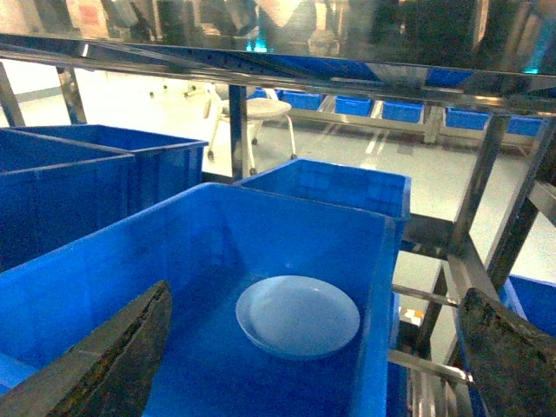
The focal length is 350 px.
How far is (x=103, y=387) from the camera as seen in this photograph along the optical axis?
70mm

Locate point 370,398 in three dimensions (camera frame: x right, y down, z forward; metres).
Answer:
(0.056, 0.117, 0.221)

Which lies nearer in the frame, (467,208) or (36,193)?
(36,193)

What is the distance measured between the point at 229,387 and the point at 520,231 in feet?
2.557

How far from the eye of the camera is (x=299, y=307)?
554 millimetres

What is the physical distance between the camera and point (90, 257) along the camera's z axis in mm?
377

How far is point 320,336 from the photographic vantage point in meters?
0.496

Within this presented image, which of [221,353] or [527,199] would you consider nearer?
[221,353]

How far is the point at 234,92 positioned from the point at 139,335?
96.2cm

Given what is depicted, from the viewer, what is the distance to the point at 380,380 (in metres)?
0.236

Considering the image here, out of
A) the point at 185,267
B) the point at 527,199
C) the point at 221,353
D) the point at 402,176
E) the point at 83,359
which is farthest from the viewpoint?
the point at 402,176

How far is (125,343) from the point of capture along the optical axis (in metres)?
0.077

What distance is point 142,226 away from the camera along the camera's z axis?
0.448m

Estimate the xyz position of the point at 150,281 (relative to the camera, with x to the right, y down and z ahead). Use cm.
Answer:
(-18.5, 9.3, 48.9)

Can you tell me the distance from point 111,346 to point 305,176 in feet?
3.181

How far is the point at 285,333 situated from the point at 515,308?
74.4 centimetres

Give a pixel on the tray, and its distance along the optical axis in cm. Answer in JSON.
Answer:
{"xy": [297, 315], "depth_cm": 53.5}

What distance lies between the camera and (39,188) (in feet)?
1.961
